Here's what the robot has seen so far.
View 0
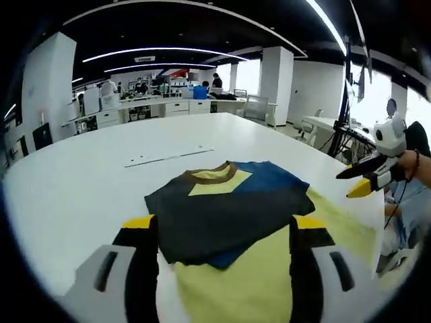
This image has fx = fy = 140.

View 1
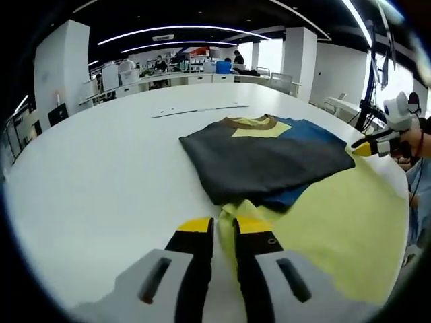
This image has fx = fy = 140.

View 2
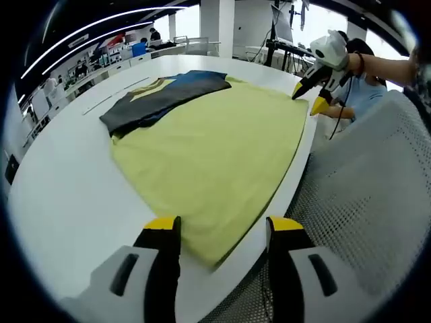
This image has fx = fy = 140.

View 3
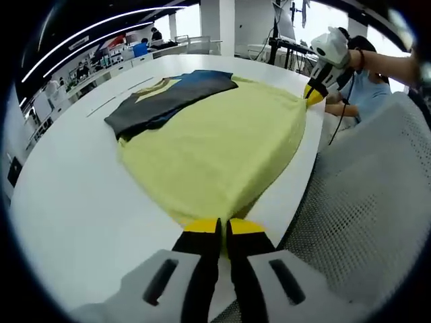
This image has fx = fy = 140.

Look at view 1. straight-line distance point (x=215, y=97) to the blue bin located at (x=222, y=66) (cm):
206.8
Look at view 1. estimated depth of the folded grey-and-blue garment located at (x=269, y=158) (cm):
19.6
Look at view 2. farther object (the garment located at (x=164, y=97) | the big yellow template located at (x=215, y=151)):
garment
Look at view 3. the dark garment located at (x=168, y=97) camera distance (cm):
28.2
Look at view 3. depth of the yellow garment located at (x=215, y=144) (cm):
18.6
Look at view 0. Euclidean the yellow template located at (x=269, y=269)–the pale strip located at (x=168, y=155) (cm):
38.9
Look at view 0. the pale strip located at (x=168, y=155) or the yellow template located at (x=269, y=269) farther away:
pale strip
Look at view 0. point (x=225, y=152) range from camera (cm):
46.1
